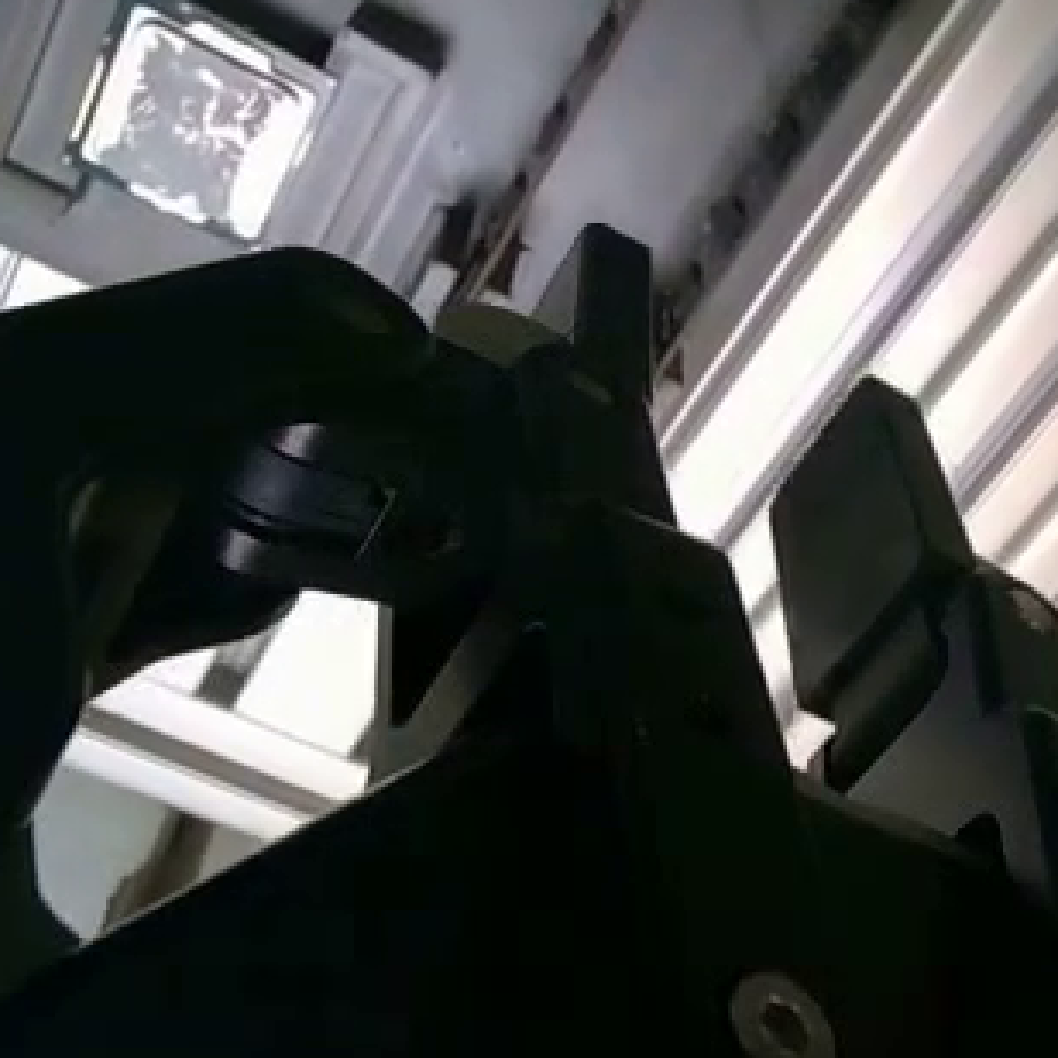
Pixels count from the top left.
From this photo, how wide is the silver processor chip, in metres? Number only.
0.035

